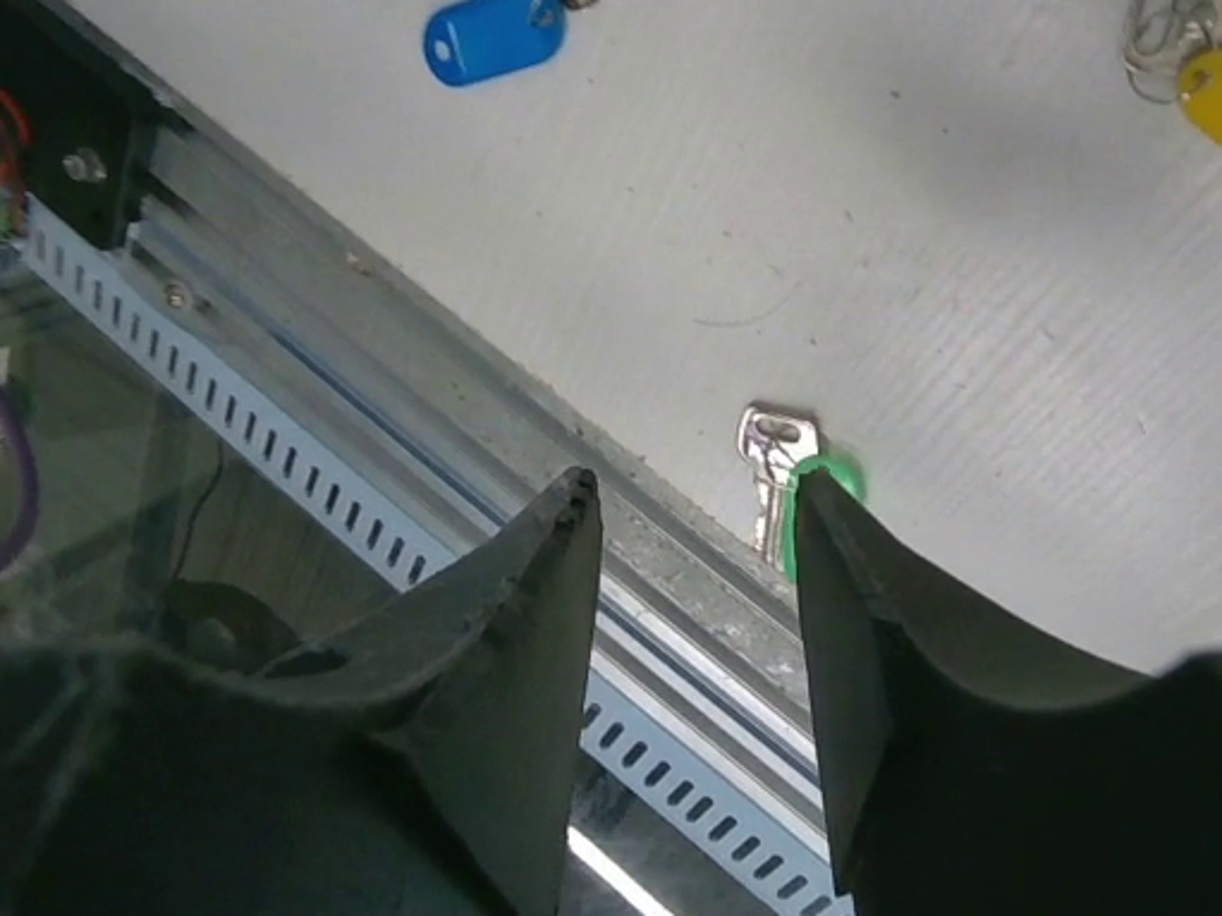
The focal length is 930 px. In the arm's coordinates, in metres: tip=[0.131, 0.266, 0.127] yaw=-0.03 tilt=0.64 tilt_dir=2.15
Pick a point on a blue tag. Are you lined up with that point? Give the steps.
Blue tag: at (503, 32)
Spot straight below the gripper: (867, 304)
Offset right in the picture ≈ -0.105 m
Offset up in the picture ≈ 0.068 m
Picture right, in the arm's axes = (cos(yaw), sin(yaw)) = (cos(-0.03), sin(-0.03)) = (1.000, -0.030)
Picture up, in the arm's axes = (-sin(yaw), cos(yaw)) = (0.030, 1.000)
Move = offset right * picture right + offset up * picture up = -0.105 * (1.000, -0.030) + 0.068 * (0.030, 1.000) = (-0.103, 0.071) m
Goal = tip + move = (0.131, 0.266) + (-0.103, 0.071) = (0.028, 0.337) m
Distance to move = sqrt((-0.103)^2 + 0.071^2) = 0.125 m
Lined up (within 0.02 m)? 0.125 >= 0.02, so no
